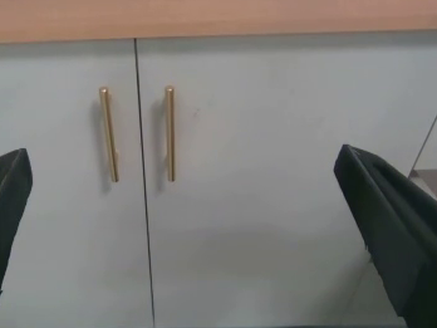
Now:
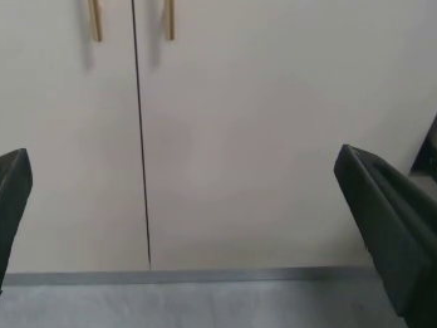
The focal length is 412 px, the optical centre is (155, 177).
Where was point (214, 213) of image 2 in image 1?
[208, 286]
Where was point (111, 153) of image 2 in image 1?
[123, 247]
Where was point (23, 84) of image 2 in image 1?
[53, 202]
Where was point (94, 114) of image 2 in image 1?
[110, 221]
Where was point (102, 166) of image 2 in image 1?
[115, 255]
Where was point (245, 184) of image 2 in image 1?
[234, 266]
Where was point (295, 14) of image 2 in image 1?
[271, 158]
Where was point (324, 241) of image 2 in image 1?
[302, 306]
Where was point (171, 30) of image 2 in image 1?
[172, 175]
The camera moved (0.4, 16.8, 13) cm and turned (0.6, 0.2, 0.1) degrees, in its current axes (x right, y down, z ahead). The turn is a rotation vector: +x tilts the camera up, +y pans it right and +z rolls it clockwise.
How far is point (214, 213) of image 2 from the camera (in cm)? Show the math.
In image 1: (208, 286)
Lens distortion: small
With the camera's turn undone = (208, 286) rotated by (-0.6, -0.2, -0.1) degrees = (207, 290)
Shift in y = 290 - 213 = 77 px
Pixels from centre = 290 - 177 = 113 px
Depth = (focal length × move down - pixels from centre × move ahead) / shift = (412 × 16.8 - 113 × 13) / 77 = (6921.6 - 1469) / 77 = 5452.6 / 77 = 70.8 cm
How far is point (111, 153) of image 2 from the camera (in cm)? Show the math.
In image 1: (123, 247)
Lens distortion: small
With the camera's turn undone = (123, 247) rotated by (-0.6, -0.2, -0.1) degrees = (122, 252)
Shift in y = 252 - 153 = 99 px
Pixels from centre = 252 - 177 = 75 px
Depth = (focal length × move down - pixels from centre × move ahead) / shift = (412 × 16.8 - 75 × 13) / 99 = (6921.6 - 975) / 99 = 5946.6 / 99 = 60.1 cm
